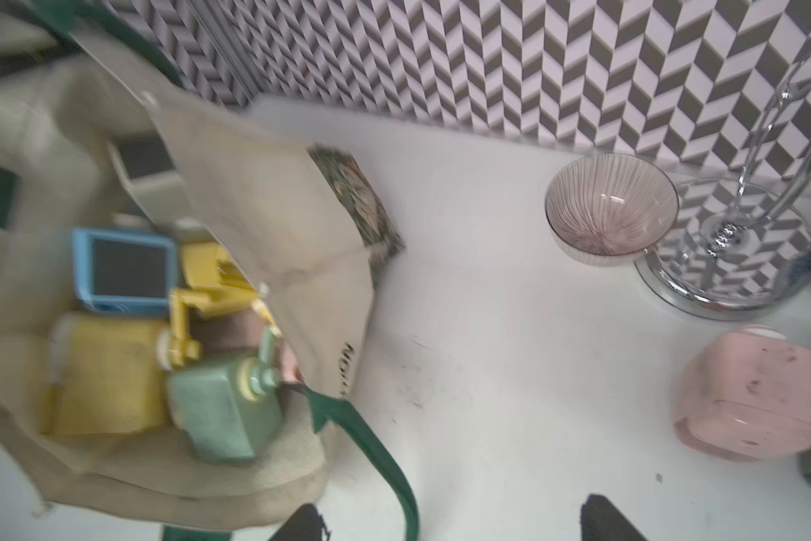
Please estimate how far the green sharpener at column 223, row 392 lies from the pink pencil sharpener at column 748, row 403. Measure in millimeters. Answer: About 378 mm apart.
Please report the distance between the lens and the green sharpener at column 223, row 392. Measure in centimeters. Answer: It's about 29.2 cm away.
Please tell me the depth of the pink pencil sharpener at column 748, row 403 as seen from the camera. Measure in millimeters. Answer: Its depth is about 220 mm.
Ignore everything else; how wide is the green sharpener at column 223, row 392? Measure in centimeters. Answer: 8.9 cm or so.
